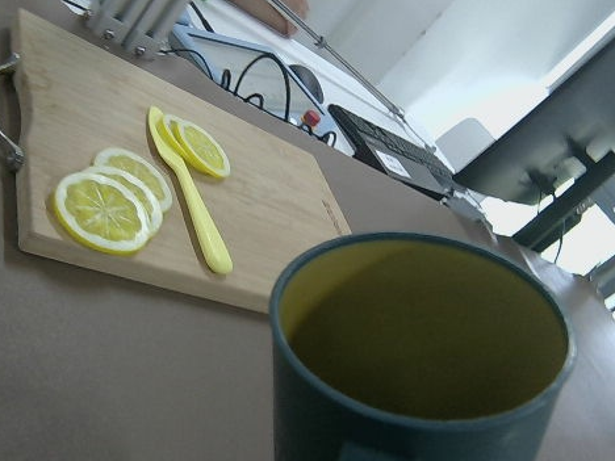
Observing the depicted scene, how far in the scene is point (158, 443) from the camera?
0.31m

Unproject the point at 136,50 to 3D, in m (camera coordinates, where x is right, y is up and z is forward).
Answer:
(-0.161, 0.169, 0.570)

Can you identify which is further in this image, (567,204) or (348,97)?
(348,97)

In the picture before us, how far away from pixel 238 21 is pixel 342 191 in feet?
2.30

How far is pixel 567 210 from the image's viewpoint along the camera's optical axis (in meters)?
1.18

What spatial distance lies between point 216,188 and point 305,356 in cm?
31.0

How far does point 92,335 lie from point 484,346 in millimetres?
219

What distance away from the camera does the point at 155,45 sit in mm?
578

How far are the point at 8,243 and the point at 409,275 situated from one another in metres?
0.23

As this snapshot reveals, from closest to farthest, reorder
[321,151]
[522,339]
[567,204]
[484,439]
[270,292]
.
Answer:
[484,439]
[522,339]
[270,292]
[321,151]
[567,204]

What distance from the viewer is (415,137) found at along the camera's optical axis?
167.4 cm

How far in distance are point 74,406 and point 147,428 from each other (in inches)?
1.55

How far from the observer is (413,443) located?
12.8 centimetres

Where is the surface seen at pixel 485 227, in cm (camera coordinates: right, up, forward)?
(31.6, 0.5, 108.8)

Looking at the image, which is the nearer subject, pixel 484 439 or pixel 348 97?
pixel 484 439

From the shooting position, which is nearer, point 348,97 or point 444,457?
point 444,457

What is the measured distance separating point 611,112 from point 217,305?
0.99 meters

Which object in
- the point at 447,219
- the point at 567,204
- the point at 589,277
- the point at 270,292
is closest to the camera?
the point at 270,292

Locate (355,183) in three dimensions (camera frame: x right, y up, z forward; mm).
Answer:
(61, 60, 775)

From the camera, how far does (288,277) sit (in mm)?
170

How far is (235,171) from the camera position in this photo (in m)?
0.53

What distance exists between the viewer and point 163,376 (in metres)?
0.34

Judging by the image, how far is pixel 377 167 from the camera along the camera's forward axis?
1045 millimetres
